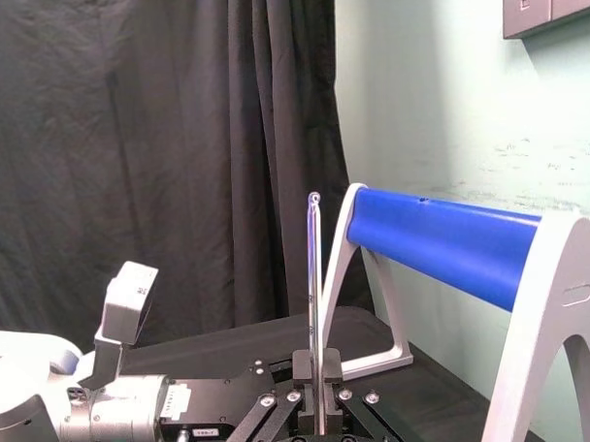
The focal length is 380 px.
- Depth reading at point x=494, y=41?
A: 23.1 cm B: 40.5 cm C: 13.2 cm D: 71.1 cm
- D
- how far away is point x=332, y=30 from the camera in this shot
A: 97.3 cm B: 50.3 cm C: 188.4 cm
- A
- Relative to the camera, is point x=428, y=70 farther off than point x=225, y=64?
A: No B: Yes
- A
- distance from camera to point x=251, y=150?
A: 98.1 cm B: 171.2 cm
- A
- How far from the camera would you say point x=371, y=98 is?
A: 115.2 cm B: 176.9 cm C: 271.6 cm
- A
- how far between point x=371, y=98 and point x=225, y=64
A: 43.7 cm B: 28.1 cm
- A
- How far off is point x=251, y=150 from point x=181, y=375?
A: 41.2 cm B: 58.1 cm
- B
